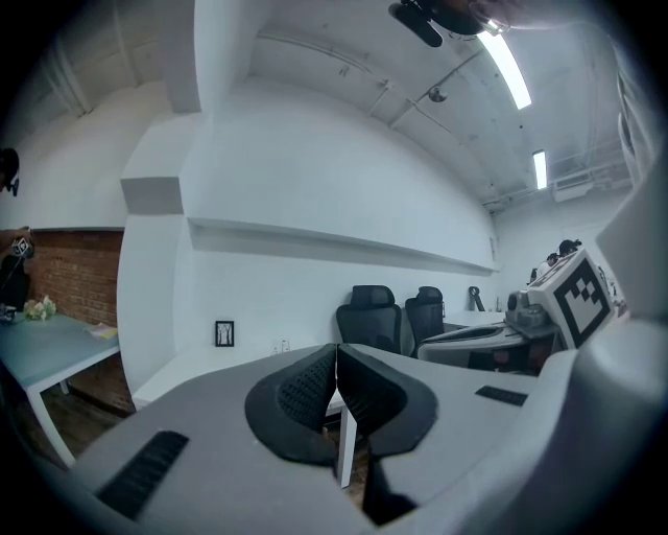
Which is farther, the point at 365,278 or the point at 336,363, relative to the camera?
the point at 365,278

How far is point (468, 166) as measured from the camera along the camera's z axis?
1937 mm

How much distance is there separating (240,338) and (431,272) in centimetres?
192.3

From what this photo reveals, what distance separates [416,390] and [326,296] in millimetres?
1067

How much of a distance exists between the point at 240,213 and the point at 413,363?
37.98 inches

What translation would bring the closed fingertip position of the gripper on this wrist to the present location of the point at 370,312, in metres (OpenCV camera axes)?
(0.241, 0.285, 0.984)

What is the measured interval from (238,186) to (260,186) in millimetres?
129

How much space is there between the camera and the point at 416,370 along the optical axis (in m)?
0.061

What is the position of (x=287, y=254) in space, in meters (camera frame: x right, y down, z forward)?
(-0.317, -0.077, 1.021)

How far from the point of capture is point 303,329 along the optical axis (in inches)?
39.16

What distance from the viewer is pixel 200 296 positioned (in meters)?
0.759

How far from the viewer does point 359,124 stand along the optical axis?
4.261ft

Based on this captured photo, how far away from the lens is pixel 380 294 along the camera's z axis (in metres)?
1.130

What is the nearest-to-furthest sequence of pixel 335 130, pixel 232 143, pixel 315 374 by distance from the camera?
pixel 315 374 < pixel 232 143 < pixel 335 130

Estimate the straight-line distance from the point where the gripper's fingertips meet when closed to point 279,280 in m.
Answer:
0.943

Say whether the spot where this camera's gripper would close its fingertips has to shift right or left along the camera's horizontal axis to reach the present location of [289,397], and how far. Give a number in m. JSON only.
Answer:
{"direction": "left", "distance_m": 0.029}

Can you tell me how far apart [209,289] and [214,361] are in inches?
17.06

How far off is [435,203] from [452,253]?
0.646m

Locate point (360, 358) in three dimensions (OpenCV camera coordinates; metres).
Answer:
(0.015, 0.054, 0.082)

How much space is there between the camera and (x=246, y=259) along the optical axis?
90.6 cm

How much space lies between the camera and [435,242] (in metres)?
1.515

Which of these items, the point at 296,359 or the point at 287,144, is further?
the point at 287,144

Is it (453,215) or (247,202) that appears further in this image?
(453,215)

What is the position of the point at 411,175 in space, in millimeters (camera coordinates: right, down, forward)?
(853, -1017, 1520)

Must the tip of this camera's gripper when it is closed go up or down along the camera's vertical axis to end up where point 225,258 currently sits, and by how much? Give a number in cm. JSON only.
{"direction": "up", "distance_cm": 9.8}

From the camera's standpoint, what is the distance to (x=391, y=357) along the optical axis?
79 millimetres

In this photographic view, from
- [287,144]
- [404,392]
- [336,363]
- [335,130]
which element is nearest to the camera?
[404,392]
